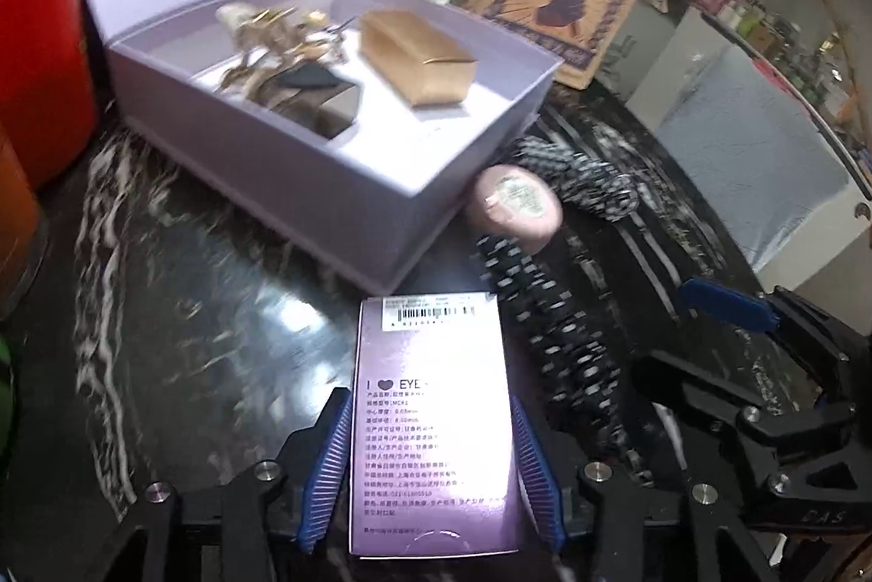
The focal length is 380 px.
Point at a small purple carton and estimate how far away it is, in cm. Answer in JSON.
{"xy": [435, 488], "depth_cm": 9.8}
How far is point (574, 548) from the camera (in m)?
0.063
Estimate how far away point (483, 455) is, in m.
0.104
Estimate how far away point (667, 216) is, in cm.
27.1
